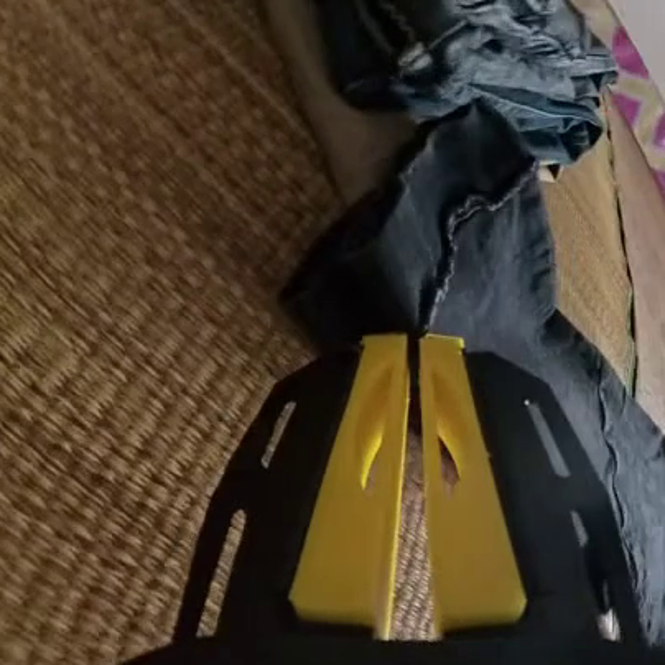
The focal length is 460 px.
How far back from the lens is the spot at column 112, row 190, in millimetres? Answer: 397 millimetres.
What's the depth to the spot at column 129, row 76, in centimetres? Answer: About 43.5 centimetres from the camera.
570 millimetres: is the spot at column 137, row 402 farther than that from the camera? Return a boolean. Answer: False
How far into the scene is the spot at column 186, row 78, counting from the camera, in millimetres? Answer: 483 millimetres from the camera.
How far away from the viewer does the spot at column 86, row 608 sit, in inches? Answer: Looks like 11.0 inches.
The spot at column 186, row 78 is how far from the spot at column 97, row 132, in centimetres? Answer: They're about 14.1 centimetres apart.
